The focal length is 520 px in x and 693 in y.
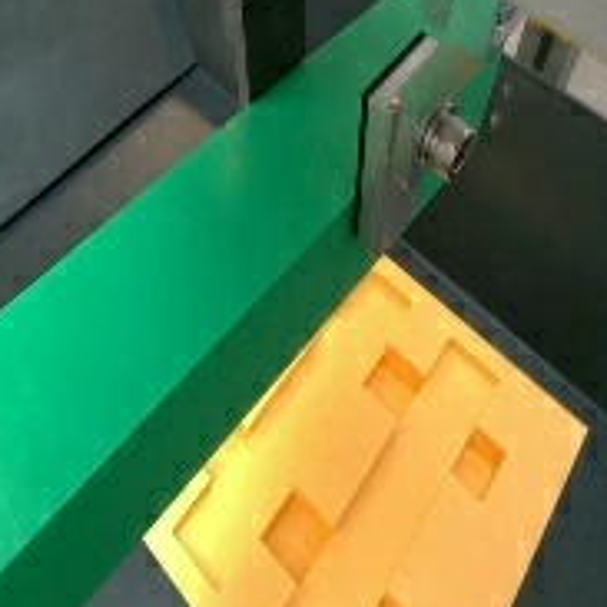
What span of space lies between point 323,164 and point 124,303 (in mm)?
54

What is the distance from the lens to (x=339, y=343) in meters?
0.383

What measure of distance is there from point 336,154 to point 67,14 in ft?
1.565

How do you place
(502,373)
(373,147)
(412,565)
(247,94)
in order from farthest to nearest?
(502,373), (412,565), (247,94), (373,147)

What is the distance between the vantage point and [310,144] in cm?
13.1

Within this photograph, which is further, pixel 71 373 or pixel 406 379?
pixel 406 379

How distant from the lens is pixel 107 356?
0.332ft

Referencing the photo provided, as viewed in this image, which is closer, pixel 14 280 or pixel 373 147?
pixel 373 147

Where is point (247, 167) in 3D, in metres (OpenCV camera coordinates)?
(-0.014, -0.025, 0.127)

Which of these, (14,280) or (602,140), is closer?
(602,140)

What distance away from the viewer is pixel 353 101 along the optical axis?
5.50 inches

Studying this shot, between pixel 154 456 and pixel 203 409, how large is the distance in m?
0.013

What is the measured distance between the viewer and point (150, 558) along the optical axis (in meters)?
0.359

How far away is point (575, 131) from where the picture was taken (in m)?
0.339

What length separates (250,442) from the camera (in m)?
0.349

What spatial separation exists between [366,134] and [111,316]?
0.061 meters

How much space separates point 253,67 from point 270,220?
35mm

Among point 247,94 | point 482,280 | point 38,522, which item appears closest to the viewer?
point 38,522

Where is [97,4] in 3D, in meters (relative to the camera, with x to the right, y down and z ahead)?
(-0.210, -0.228, 0.512)

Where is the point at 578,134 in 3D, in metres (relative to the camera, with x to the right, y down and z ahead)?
(0.181, -0.084, 0.338)

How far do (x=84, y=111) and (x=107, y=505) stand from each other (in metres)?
0.480

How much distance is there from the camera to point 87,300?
106 mm

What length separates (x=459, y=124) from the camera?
0.107 m
